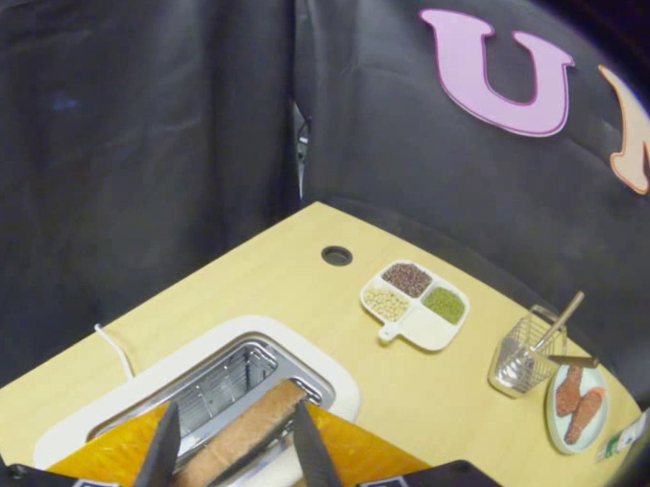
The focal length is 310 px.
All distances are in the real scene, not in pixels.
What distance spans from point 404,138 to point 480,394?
0.565 meters

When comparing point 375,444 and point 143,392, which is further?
point 143,392

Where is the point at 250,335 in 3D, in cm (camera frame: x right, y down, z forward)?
(-4.9, 7.1, 19.9)

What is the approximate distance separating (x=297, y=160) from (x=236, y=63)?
33.2cm

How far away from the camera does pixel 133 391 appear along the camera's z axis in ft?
0.460

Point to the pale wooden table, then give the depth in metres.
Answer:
[437, 391], 0.347 metres

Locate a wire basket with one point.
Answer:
(523,364)

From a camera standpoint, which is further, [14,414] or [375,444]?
[14,414]

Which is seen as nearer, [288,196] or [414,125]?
[414,125]

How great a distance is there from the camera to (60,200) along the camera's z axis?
0.349 metres

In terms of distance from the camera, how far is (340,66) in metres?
0.609

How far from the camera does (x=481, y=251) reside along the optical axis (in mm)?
661

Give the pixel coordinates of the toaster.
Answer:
[197, 410]

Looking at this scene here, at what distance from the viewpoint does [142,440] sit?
0.257 feet

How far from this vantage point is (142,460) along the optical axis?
6.5 cm

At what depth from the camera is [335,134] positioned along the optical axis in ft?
2.329

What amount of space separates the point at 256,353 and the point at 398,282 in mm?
331

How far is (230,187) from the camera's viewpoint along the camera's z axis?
647mm

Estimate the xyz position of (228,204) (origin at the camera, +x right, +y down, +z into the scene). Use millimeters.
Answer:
(-204, -101, 661)

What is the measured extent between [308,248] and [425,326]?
0.256 meters
